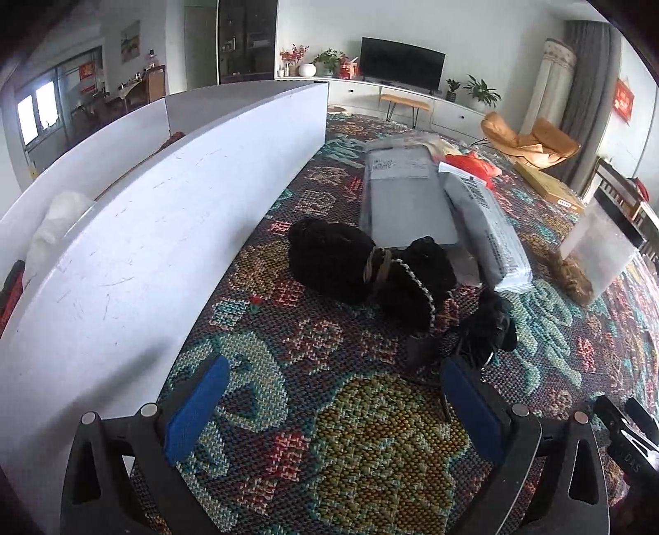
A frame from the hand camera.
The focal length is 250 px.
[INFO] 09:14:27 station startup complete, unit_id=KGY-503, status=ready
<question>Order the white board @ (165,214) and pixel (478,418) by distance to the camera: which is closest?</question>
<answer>pixel (478,418)</answer>
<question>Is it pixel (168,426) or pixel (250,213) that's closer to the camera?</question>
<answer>pixel (168,426)</answer>
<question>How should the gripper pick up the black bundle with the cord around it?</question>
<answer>Close gently around the thick, soft part of the bundle and lift slowly, keeping the loose cord clear of the jaws.</answer>
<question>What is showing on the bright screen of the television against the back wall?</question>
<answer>Nothing is showing, because the television's screen is dark.</answer>
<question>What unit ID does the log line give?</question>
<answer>The log line gives the unit ID as KGY-503.</answer>
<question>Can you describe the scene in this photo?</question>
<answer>A gripper with blue pads is held over a colourful patterned fabric surface with a dark bundle, plastic packages and a clear container on it. A curved white panel runs along the left side. Behind them is a living room with a television on a white cabinet, some plants and a tan chair.</answer>
